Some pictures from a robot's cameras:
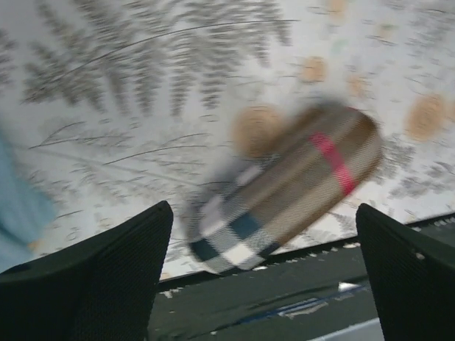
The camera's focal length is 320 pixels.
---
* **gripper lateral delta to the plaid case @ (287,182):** Right 1.4 cm.
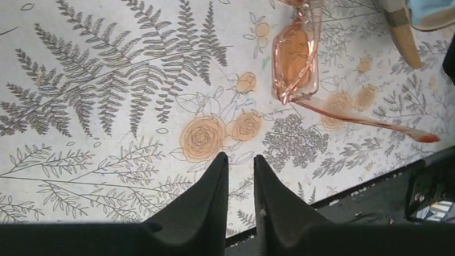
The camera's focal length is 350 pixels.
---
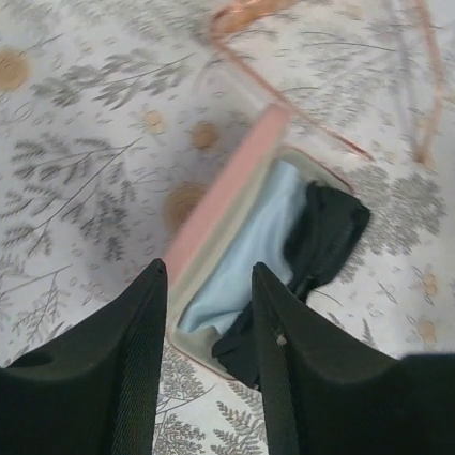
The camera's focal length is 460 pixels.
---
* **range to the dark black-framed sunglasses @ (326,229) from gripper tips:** 17.6 cm.
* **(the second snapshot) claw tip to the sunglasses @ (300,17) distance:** 17.8 cm.
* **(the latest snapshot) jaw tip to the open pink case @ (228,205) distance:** 10.1 cm.
